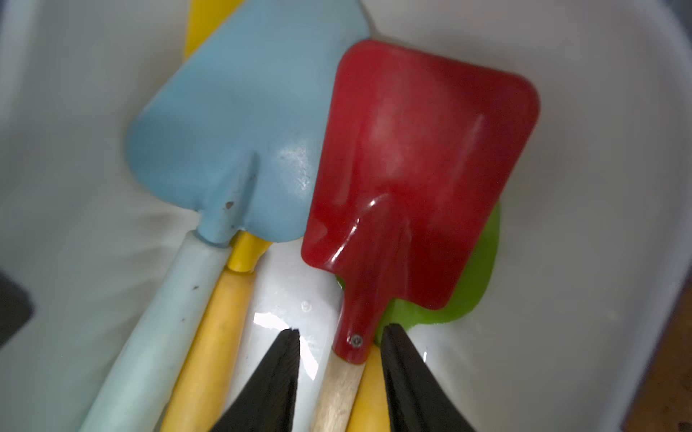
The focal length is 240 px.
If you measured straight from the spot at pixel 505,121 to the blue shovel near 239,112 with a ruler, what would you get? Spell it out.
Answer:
ten centimetres
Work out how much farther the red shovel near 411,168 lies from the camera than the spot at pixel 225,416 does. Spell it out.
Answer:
four centimetres
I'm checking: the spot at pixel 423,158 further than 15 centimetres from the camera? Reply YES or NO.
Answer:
NO
